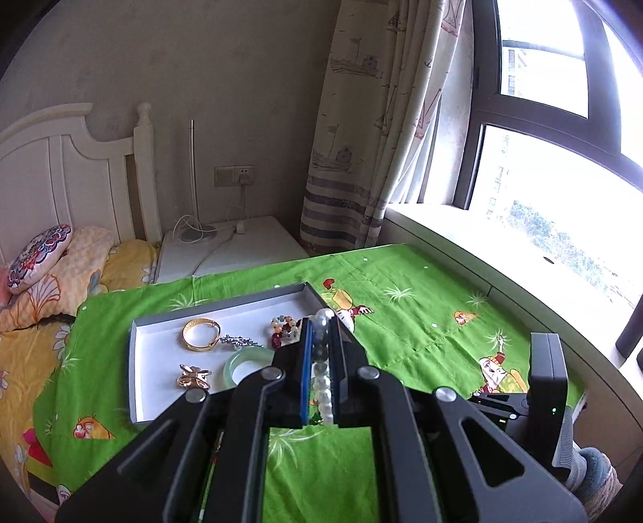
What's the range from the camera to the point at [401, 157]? Close to 0.583 m.
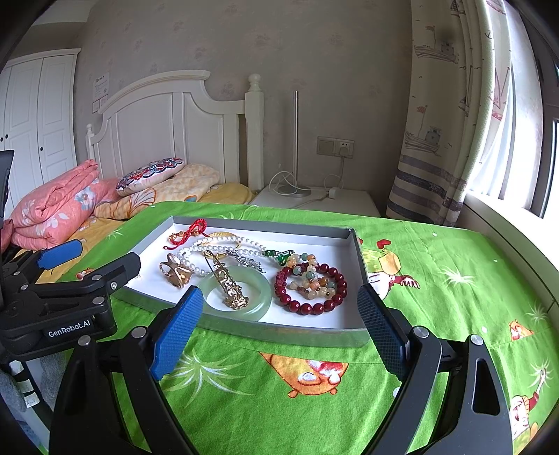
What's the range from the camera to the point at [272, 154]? Close to 1.009 m.
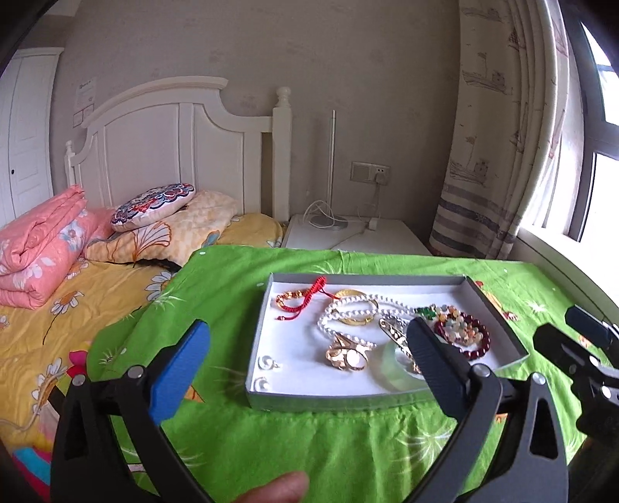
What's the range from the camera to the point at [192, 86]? Close to 0.756 m.
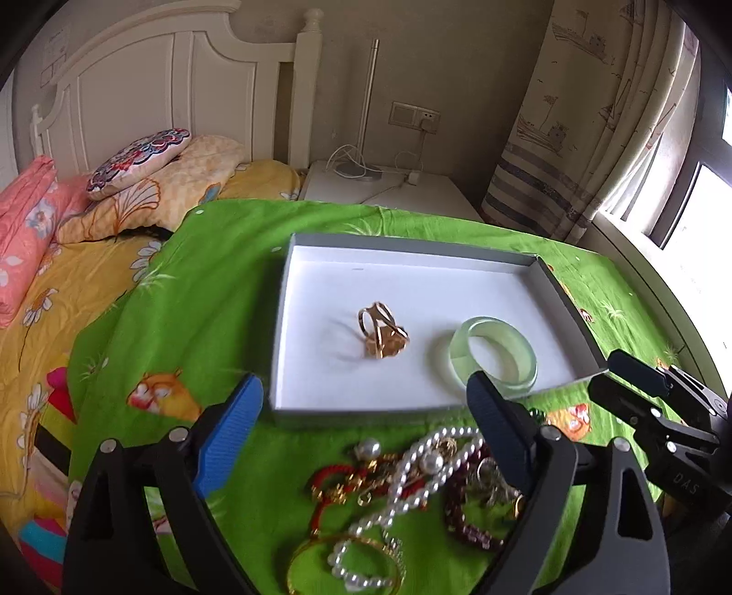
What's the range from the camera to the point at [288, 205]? Close to 0.343 m.
